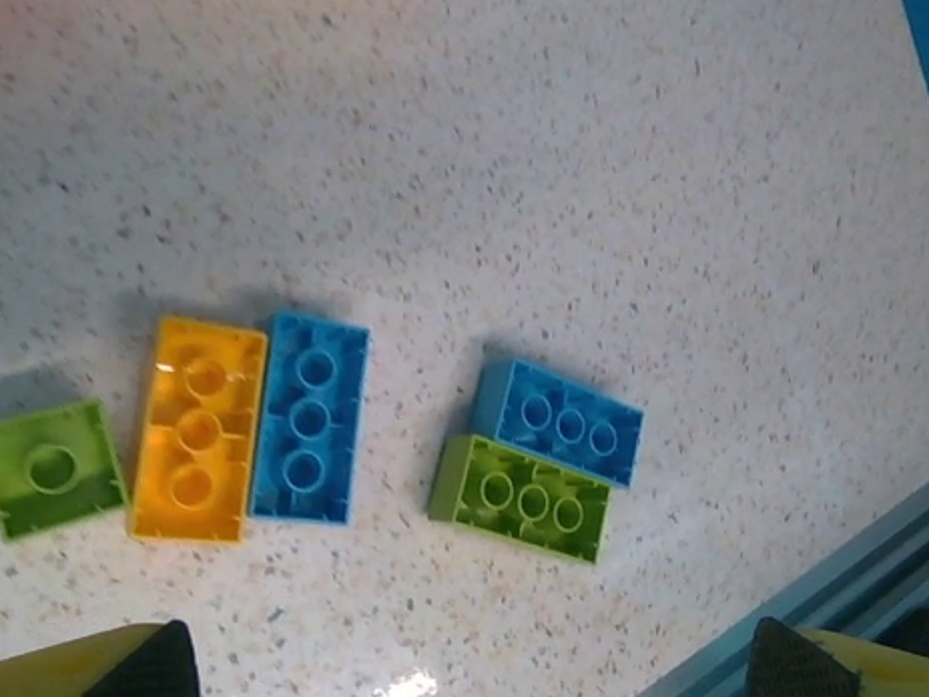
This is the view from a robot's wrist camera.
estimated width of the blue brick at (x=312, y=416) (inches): 1.2
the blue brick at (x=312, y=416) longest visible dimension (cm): 6.4
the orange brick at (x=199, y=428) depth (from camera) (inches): 9.0
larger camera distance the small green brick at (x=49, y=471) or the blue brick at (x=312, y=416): blue brick
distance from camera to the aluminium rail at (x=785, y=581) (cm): 37.2
